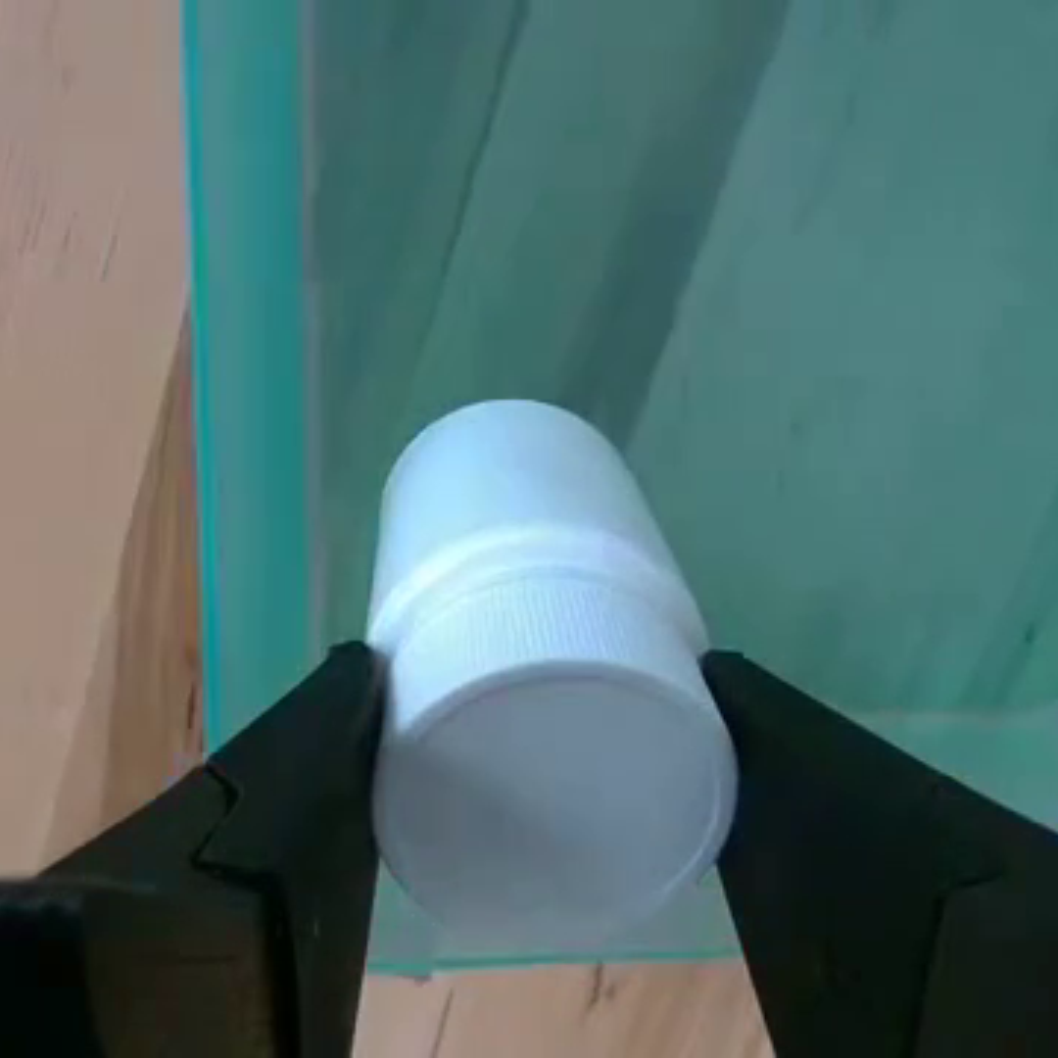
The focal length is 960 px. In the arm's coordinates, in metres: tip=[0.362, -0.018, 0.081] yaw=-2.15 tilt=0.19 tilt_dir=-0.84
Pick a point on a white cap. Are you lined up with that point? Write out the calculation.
White cap: pixel (556, 759)
Where the gripper would land: (556, 702)
Offset right in the image ≈ -0.002 m
Offset up in the image ≈ 0.002 m
Image right, in the arm's axes = (cos(yaw), sin(yaw)) = (cos(-2.15), sin(-2.15)) = (-0.547, -0.837)
Image up, in the arm's axes = (-sin(yaw), cos(yaw)) = (0.837, -0.547)
Move = offset right × image right + offset up × image up = -0.002 × (-0.547, -0.837) + 0.002 × (0.837, -0.547) = (0.003, 0.001) m
New position = tip + move = (0.362, -0.018) + (0.003, 0.001) = (0.365, -0.017) m
Length of the move = √(0.003² + 0.001²) = 0.003 m
Lined up (within 0.02 m)? 0.003 < 0.02, so yes
